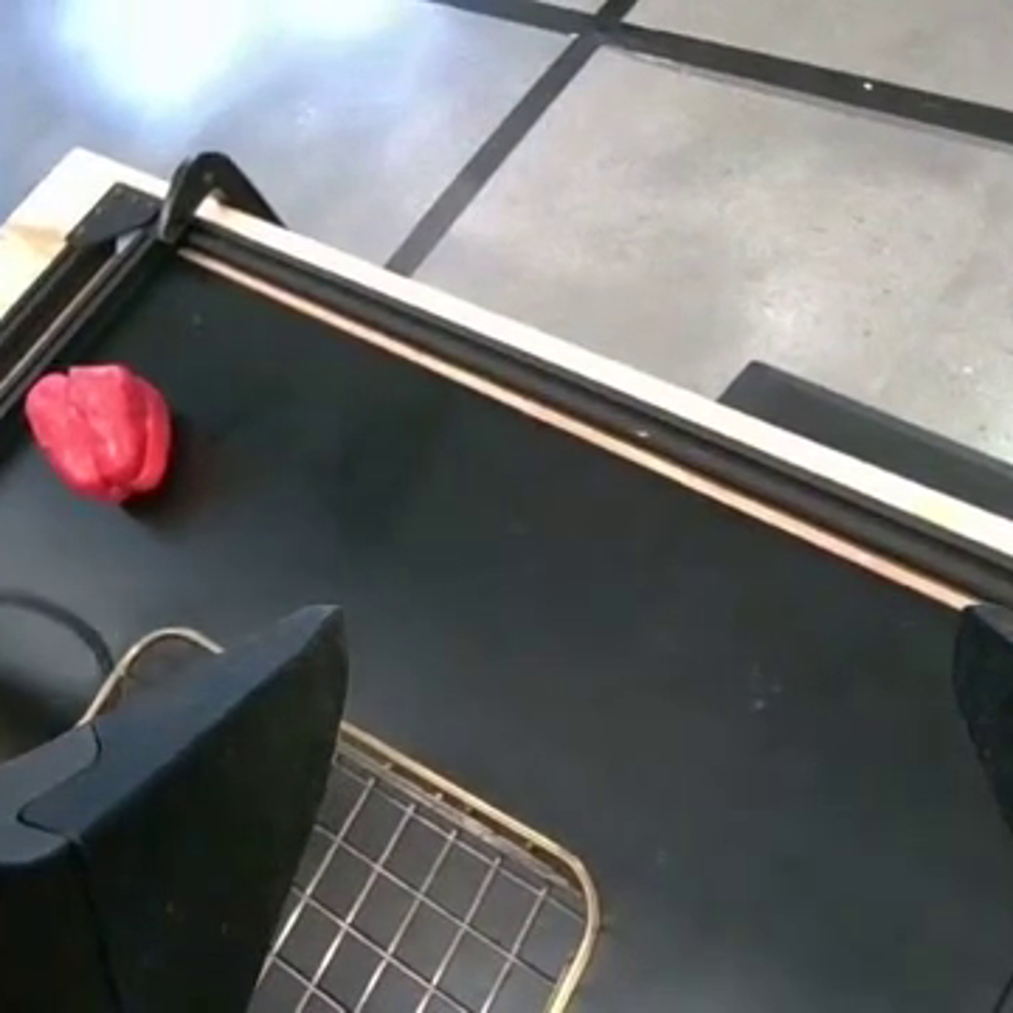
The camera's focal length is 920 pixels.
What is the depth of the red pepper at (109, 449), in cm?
52.7
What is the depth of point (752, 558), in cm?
44.5
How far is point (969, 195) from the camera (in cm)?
147.3
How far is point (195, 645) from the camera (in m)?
0.508
